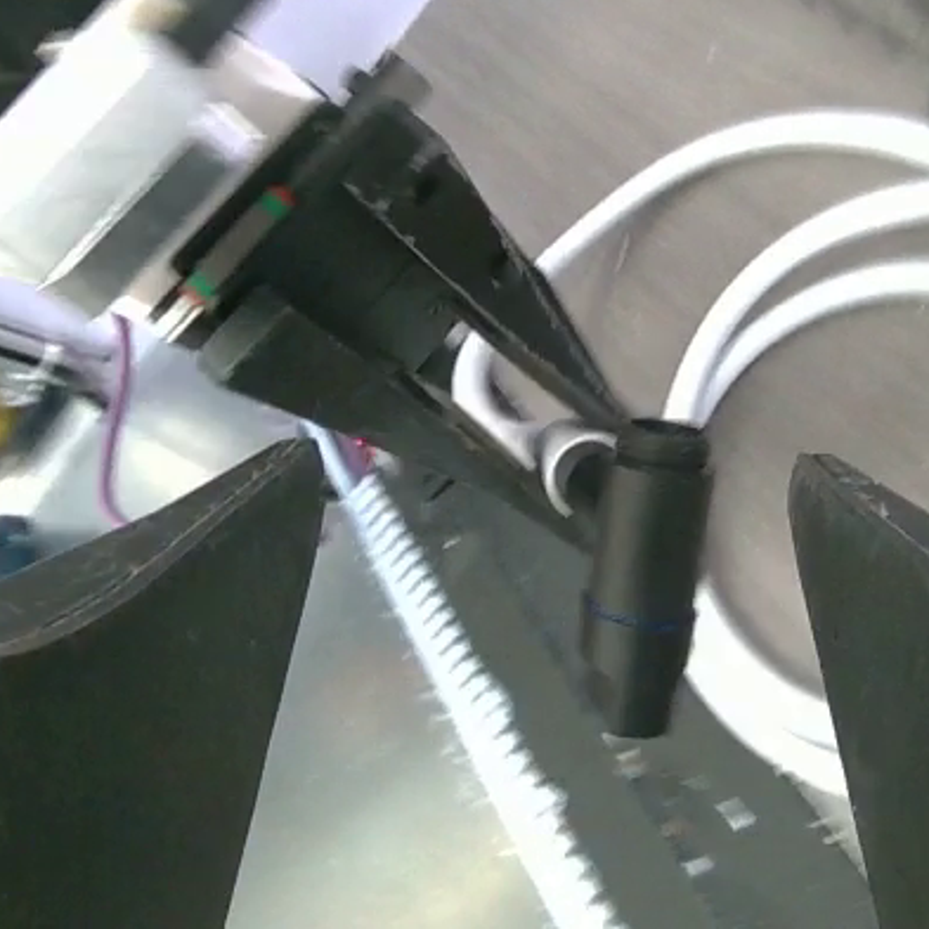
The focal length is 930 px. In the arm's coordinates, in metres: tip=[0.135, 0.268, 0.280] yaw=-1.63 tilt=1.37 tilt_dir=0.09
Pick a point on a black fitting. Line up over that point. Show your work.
Black fitting: at (651, 525)
Spot straight below the gripper: (688, 534)
Error right in the image ≈ -0.005 m
Error up in the image ≈ 0.002 m
Image right, in the arm's axes = (cos(yaw), sin(yaw)) = (cos(-1.63), sin(-1.63)) = (-0.059, -0.998)
Image up, in the arm's axes = (-sin(yaw), cos(yaw)) = (0.998, -0.059)
Move = error right · image right + error up · image up = -0.005 · (-0.059, -0.998) + 0.002 · (0.998, -0.059) = (0.002, 0.005) m
Goal = tip + move = (0.135, 0.268) + (0.002, 0.005) = (0.137, 0.273) m
Length of the move = √(0.002² + 0.005²) = 0.005 m
Lined up to begin with (within 0.02 m)? 0.005 < 0.02, so yes
